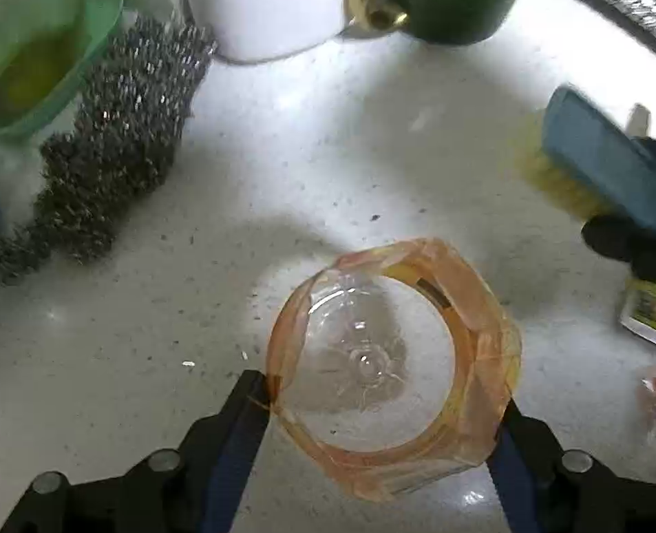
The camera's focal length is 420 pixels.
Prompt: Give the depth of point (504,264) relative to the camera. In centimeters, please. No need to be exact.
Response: 17 cm

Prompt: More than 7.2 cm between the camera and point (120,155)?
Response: yep

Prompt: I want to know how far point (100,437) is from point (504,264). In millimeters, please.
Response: 195 mm

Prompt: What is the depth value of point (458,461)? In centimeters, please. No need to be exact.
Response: 9 cm

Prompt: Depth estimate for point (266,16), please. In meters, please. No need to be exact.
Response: 0.16 m

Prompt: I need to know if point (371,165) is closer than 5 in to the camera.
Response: nope

